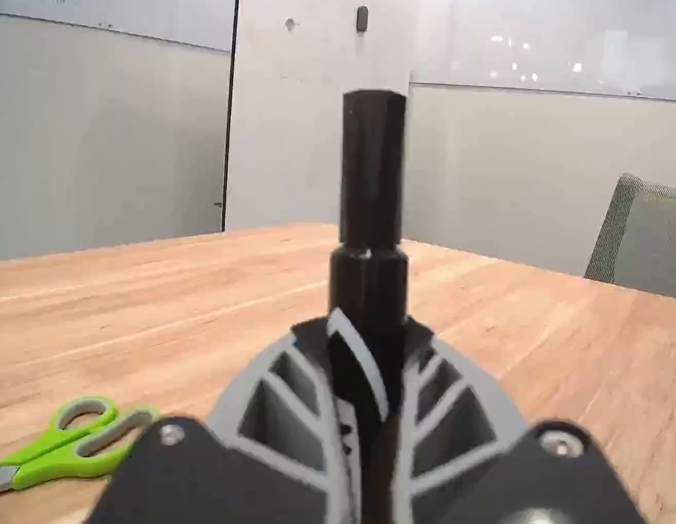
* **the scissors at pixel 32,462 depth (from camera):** 0.3 m.
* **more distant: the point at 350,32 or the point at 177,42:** The point at 350,32.
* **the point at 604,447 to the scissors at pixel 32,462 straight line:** 0.4 m.
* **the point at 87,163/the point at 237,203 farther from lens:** The point at 237,203.
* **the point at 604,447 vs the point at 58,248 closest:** The point at 604,447.
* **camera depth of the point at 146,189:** 2.1 m.
